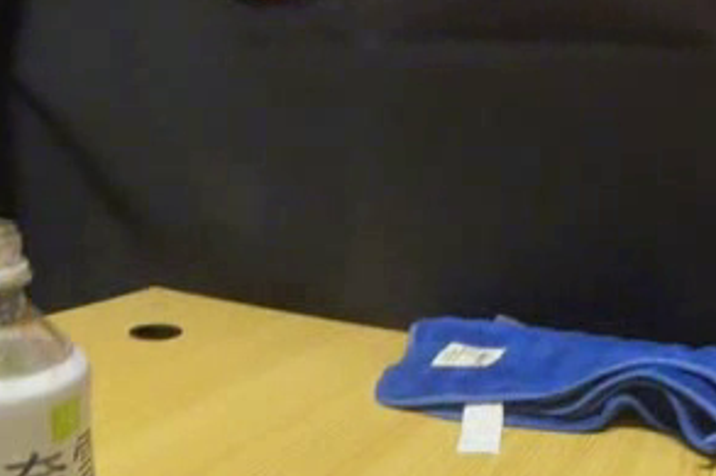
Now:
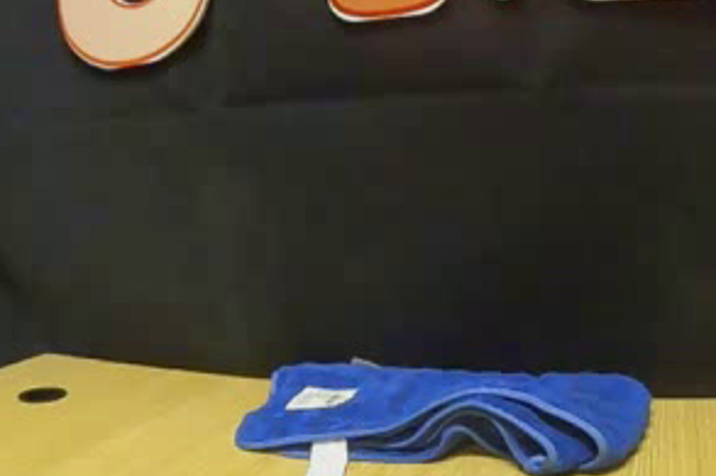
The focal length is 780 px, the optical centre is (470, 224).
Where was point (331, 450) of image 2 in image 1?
[485, 413]
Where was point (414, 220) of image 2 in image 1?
[586, 177]
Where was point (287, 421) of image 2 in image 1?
[433, 378]
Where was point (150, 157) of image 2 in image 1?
[297, 91]
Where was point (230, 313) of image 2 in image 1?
[360, 259]
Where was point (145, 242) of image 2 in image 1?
[282, 180]
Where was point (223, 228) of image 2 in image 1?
[372, 170]
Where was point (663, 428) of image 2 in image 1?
out of view
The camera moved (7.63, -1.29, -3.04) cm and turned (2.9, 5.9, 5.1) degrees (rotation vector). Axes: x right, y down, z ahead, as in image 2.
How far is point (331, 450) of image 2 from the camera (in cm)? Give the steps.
Match in image 1: (485, 413)
Lens distortion: too large to triangulate
Depth: about 57.6 cm
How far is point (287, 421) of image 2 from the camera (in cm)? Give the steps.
Match in image 1: (433, 378)
Lens distortion: too large to triangulate
Depth: about 62.4 cm
